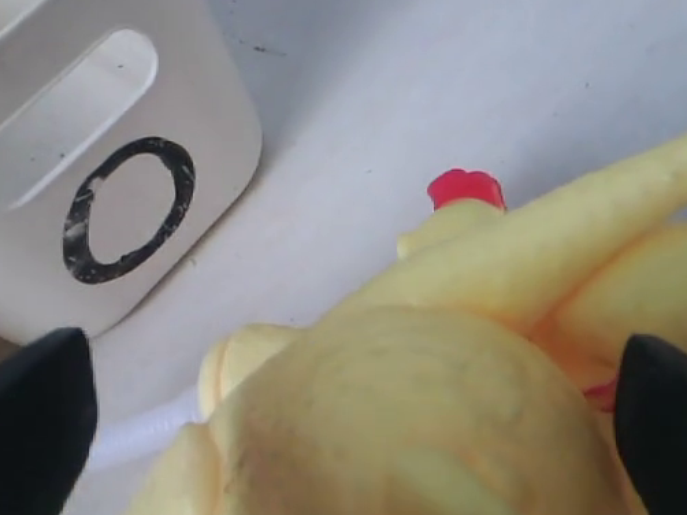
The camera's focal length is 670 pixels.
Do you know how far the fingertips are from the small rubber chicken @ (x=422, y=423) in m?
0.022m
